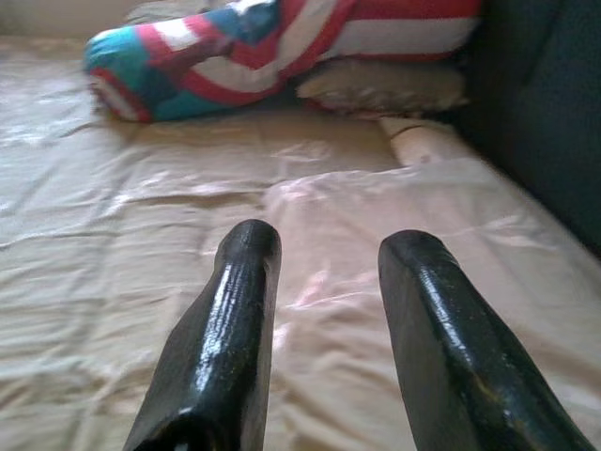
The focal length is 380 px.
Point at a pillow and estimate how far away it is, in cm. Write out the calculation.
Location: (343, 85)
Edge pixels: (380, 113), (382, 62)
Span in the image = √((382 − 380)² + (113 − 62)²) = 51 px
True span ≈ 11.3 cm
Depth = focal length × true span ÷ span in the image = 380 × 11.3 ÷ 51 = 84.2 cm
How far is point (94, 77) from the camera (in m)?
0.77
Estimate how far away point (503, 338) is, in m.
0.06
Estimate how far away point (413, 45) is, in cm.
80.5
